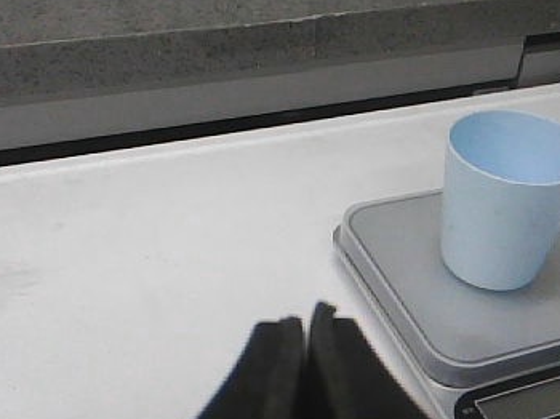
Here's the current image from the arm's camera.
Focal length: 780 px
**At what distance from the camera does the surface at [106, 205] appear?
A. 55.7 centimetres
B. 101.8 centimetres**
A. 55.7 centimetres

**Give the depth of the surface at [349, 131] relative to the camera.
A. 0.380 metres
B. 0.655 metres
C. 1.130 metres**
B. 0.655 metres

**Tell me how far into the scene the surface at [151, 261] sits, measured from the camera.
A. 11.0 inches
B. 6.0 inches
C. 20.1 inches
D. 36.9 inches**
C. 20.1 inches

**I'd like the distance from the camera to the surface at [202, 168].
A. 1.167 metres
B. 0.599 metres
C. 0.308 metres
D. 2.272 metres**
B. 0.599 metres

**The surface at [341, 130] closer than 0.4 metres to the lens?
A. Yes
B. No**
B. No

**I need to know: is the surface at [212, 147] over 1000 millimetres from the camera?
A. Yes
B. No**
B. No

